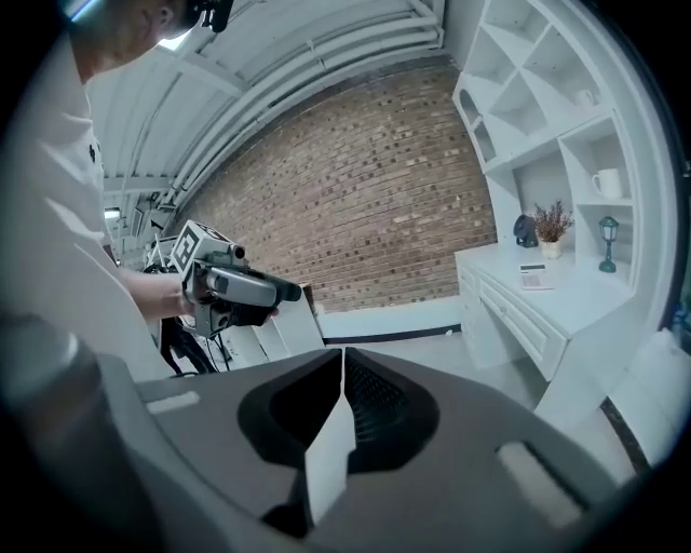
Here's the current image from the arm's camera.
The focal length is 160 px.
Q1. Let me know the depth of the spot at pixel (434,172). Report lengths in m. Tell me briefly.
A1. The depth is 1.06 m.

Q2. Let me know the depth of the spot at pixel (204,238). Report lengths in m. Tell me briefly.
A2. The depth is 0.17 m.

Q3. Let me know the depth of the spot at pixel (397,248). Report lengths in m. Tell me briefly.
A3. The depth is 1.31 m.

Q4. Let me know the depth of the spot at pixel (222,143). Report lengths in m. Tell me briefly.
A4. The depth is 1.30 m.

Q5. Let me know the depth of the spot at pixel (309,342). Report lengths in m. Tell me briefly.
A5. The depth is 1.49 m.

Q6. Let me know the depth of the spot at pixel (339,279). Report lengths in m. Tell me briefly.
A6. The depth is 1.55 m.

